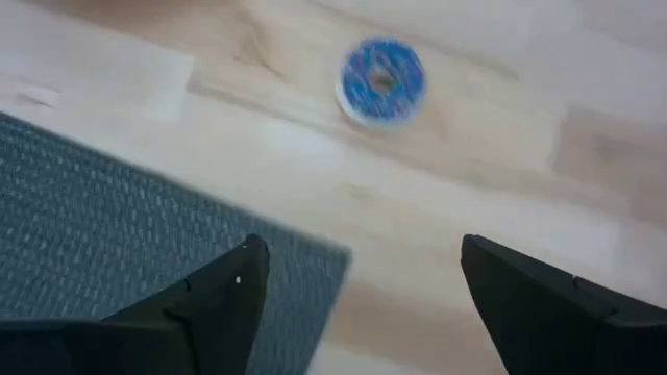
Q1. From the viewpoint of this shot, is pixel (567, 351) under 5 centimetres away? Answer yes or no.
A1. no

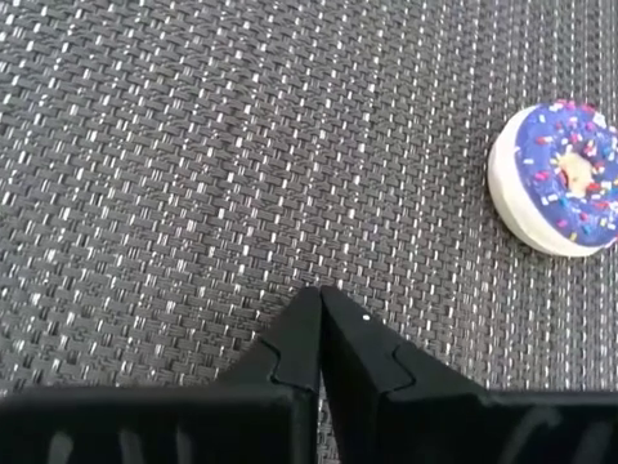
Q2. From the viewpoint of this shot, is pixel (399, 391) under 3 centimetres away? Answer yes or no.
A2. no

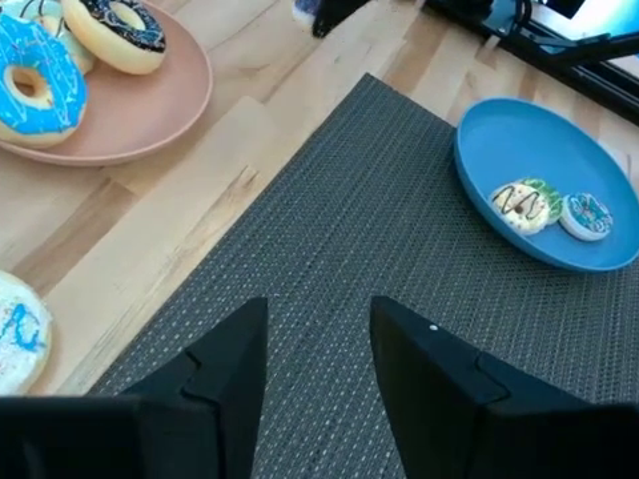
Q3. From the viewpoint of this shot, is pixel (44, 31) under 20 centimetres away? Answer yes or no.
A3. no

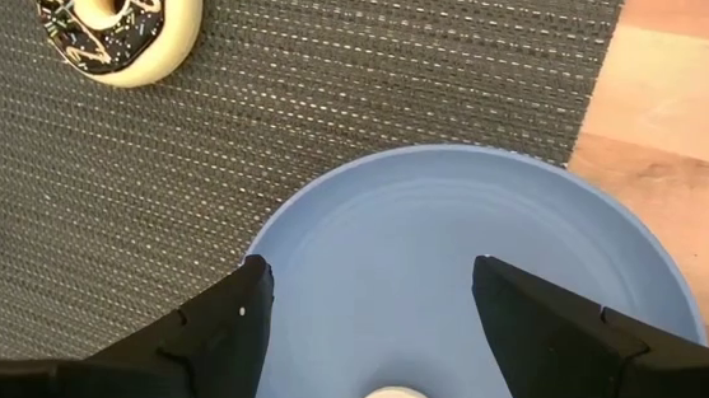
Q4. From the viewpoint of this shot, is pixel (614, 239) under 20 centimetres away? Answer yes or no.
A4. yes

